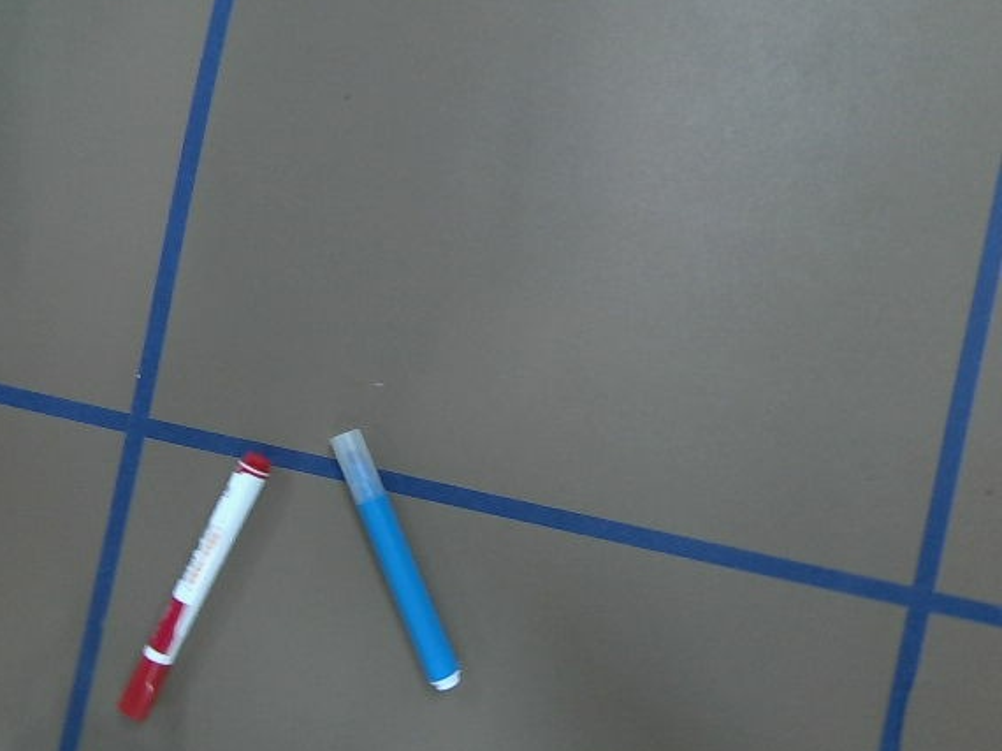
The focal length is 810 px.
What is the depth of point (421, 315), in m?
0.41
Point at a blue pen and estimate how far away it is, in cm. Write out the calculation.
Location: (391, 546)
Opposite edges: (344, 432), (449, 688)
Apparent size = √((449 - 344)² + (688 - 432)²) = 277 px
Actual size ≈ 13.4 cm
Depth = focal length · actual size / apparent size = 810 · 13.4 / 277 = 39.2 cm
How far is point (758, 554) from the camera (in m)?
0.39
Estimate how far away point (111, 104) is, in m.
0.43
